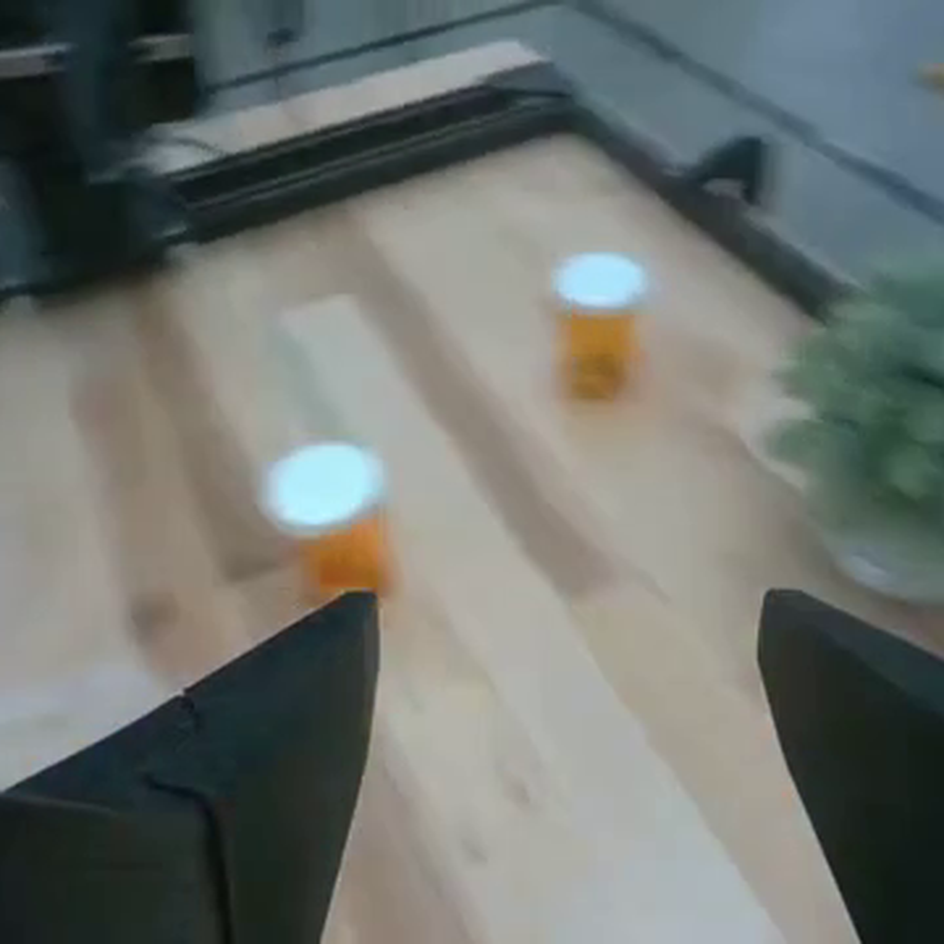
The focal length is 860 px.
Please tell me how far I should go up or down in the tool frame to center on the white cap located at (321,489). down 0.07 m
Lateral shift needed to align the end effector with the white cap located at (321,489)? left 0.08 m
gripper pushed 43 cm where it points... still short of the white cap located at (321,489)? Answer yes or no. no
